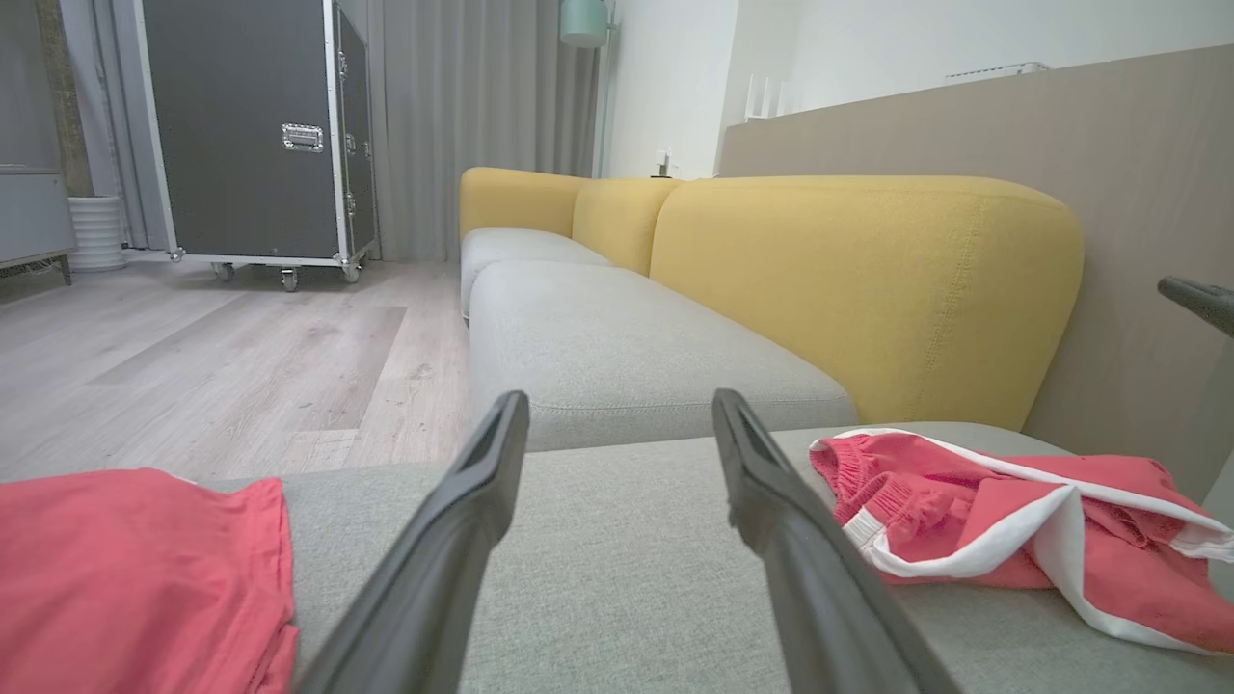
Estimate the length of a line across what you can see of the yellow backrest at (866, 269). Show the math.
True span ≈ 42.9 cm
Edge pixels: (859, 414), (871, 176)
Span in the image = √((871 − 859)² + (414 − 176)²) = 238 px
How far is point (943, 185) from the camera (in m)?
0.716
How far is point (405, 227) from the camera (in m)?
3.211
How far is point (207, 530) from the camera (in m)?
0.243
